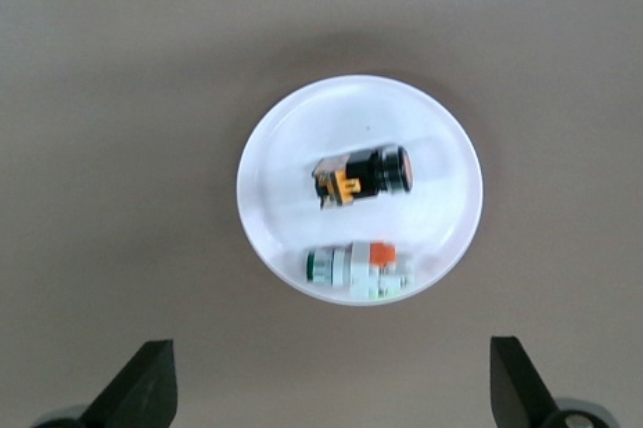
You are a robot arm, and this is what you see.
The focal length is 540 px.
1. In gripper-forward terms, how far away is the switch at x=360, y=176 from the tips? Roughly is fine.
22 centimetres ahead.
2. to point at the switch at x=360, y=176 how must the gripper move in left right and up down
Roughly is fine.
Roughly 1 centimetre right and 2 centimetres up.
